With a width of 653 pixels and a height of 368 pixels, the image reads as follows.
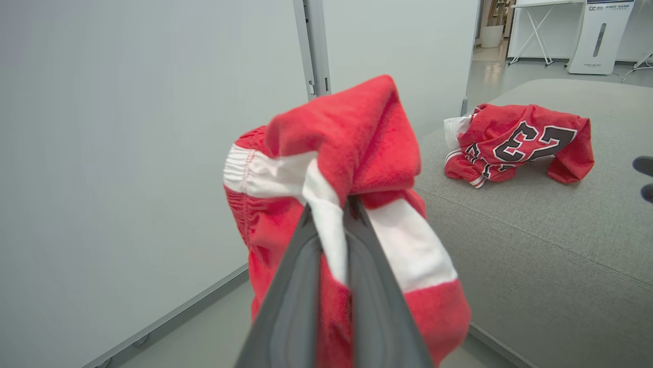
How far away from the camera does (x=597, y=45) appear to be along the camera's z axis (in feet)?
6.66

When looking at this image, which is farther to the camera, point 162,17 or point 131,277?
point 131,277

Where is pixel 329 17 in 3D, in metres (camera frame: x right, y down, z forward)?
(0.006, -0.389, 0.605)

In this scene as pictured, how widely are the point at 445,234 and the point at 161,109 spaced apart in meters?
0.54

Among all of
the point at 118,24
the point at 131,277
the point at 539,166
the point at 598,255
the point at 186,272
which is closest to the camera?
the point at 598,255

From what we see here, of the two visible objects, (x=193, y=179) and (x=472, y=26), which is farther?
(x=472, y=26)

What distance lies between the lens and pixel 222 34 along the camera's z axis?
46.4 cm

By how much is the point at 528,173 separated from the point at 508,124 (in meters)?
0.10

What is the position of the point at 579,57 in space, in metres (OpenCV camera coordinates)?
(2.316, -1.095, 2.165)

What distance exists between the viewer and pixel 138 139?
1.396ft

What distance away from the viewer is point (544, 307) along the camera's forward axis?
1.062ft

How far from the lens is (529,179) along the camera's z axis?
394 millimetres

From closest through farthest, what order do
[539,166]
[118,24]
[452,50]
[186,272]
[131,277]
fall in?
[118,24] < [539,166] < [131,277] < [186,272] < [452,50]

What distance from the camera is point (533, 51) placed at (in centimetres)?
284.1

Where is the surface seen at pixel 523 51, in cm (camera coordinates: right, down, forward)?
(238.8, -152.5, 294.1)

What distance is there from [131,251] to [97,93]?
11.45 inches

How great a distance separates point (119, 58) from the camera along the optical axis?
375 mm

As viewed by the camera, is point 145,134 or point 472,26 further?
point 472,26

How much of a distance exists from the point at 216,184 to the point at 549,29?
375.0 cm

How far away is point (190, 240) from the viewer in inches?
21.35

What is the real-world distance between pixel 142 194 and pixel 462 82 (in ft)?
4.29

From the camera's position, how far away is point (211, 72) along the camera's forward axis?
0.47m

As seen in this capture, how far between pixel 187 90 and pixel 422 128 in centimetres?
89.5
